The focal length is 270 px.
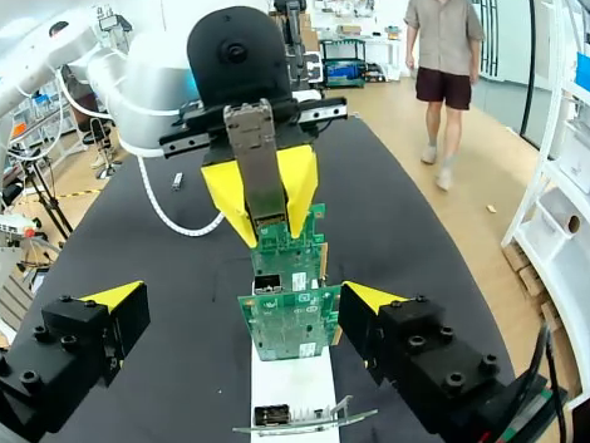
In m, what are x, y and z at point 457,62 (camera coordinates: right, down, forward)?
(1.048, -0.912, 1.179)

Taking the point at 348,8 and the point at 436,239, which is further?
the point at 348,8

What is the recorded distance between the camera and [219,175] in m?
0.117

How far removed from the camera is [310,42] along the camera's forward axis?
8.231 feet

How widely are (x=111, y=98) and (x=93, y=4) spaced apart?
4587 millimetres

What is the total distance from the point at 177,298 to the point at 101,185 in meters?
2.392

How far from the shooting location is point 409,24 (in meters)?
1.291

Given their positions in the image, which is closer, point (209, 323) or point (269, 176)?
point (269, 176)

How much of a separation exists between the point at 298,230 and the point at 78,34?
547 millimetres

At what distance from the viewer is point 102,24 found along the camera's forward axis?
2.275 m

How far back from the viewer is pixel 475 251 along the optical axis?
1226 mm

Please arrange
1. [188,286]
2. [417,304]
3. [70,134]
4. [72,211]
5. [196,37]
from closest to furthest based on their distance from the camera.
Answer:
1. [417,304]
2. [196,37]
3. [188,286]
4. [72,211]
5. [70,134]

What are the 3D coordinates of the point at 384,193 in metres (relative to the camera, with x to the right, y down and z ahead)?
(0.159, -0.045, 0.449)

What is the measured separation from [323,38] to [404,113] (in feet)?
5.891

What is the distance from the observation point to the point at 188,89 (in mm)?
273

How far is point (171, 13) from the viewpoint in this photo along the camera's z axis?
8.289 ft

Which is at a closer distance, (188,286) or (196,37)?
(196,37)

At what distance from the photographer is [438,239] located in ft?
1.175

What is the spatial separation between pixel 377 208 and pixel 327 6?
160.26 inches

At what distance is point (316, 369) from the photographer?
238mm

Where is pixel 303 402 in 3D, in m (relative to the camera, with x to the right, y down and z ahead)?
(0.015, 0.174, 0.212)

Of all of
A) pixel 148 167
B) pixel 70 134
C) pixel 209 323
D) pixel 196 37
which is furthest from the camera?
pixel 70 134
